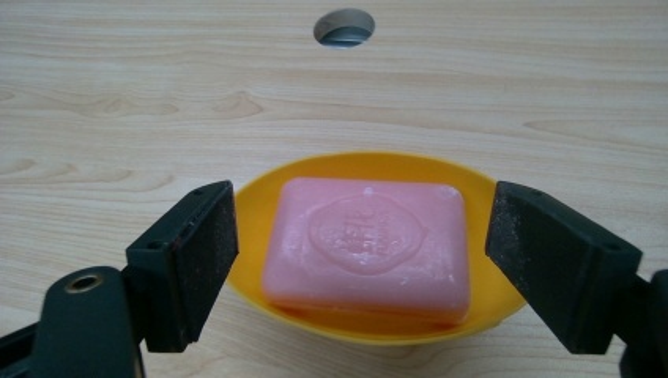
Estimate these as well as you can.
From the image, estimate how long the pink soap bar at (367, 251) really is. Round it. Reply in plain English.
Measured end to end, the pink soap bar at (367, 251) is approximately 7 cm.
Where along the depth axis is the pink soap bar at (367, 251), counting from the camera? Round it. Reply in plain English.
The pink soap bar at (367, 251) is at a depth of 13 cm.
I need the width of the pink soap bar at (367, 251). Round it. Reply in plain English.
Measured across, the pink soap bar at (367, 251) comes to 5 cm.
